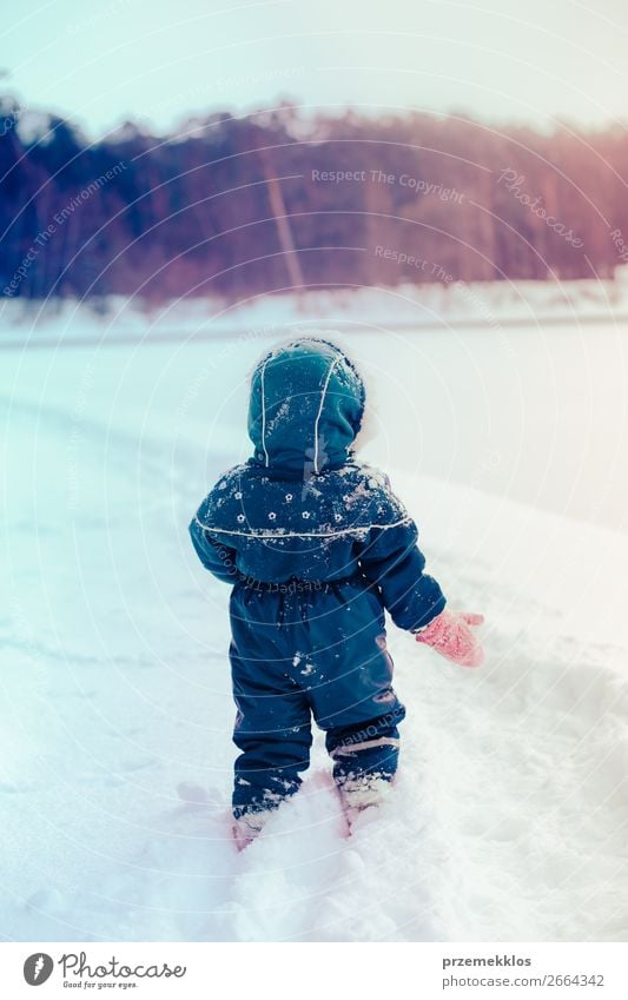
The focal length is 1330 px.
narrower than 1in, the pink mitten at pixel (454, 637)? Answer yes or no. no
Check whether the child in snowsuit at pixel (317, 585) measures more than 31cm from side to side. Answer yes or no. yes
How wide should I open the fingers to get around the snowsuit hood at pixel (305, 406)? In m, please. around 0.184m
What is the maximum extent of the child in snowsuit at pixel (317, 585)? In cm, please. around 78.6cm
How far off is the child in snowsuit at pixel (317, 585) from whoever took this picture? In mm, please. around 2217mm
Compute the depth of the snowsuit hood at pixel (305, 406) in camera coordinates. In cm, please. around 215.7cm
